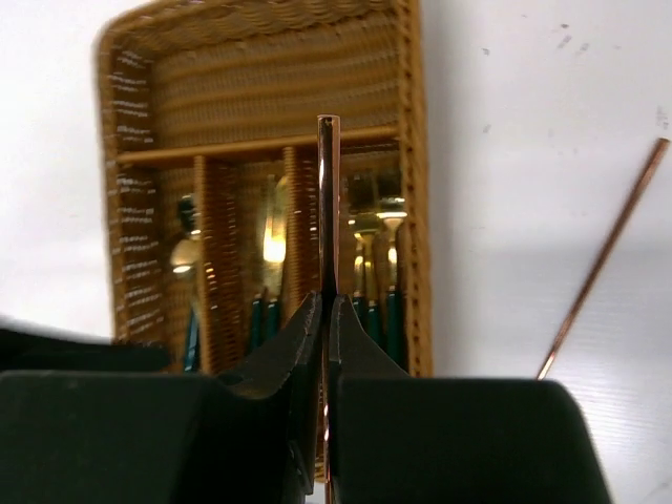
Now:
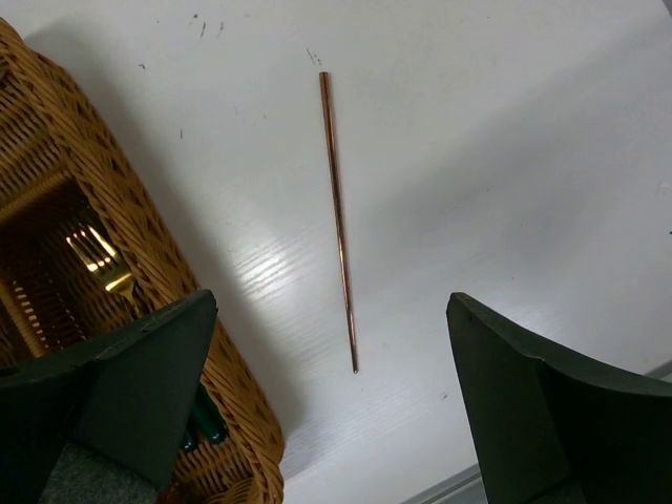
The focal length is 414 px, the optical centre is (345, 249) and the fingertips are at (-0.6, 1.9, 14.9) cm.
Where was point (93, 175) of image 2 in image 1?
[417, 141]
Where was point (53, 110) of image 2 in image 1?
[414, 71]
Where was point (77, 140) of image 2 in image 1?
[418, 105]
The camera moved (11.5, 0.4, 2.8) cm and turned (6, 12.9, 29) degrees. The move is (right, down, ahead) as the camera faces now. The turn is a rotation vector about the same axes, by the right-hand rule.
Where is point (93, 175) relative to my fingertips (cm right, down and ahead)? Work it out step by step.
Match in image 1: (417, 141)
Lens distortion: small
Without the rotation = (417, 141) rotated by (-6, -12.9, -29) degrees = (277, 187)
Disparity in x = 277 - 93 = 184 px
Pixels from centre = 277 - 345 = -68 px
Depth = (focal length * move right - pixels from centre * move ahead) / disparity = (414 * 11.5 - (-68) * 2.8) / 184 = (4761 - (-190.4)) / 184 = 4951.4 / 184 = 26.9 cm
Right of the camera ≈ -16.6 cm
Down from the camera ≈ -4.8 cm
Offset = (right, down, depth) - fingertips = (-16.6, -4.8, 26.9) - (-0.6, 1.9, 14.9) = (-16.0, -6.7, 12.0) cm
Would closing now pinch that exact spot? no
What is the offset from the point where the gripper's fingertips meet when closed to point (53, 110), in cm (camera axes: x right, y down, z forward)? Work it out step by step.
Match in image 1: (414, 71)
Lens distortion: small
Without the rotation = (414, 71) rotated by (-6, -12.9, -29) degrees = (242, 129)
Disparity in x = 242 - 53 = 189 px
Pixels from centre = 242 - 345 = -103 px
Depth = (focal length * move right - pixels from centre * move ahead) / disparity = (414 * 11.5 - (-103) * 2.8) / 189 = (4761 - (-288.4)) / 189 = 5049.4 / 189 = 26.7 cm
Right of the camera ≈ -19.2 cm
Down from the camera ≈ -9.1 cm
Offset = (right, down, depth) - fingertips = (-19.2, -9.1, 26.7) - (-0.6, 1.9, 14.9) = (-18.6, -11.0, 11.8) cm
Would closing now pinch that exact spot? no
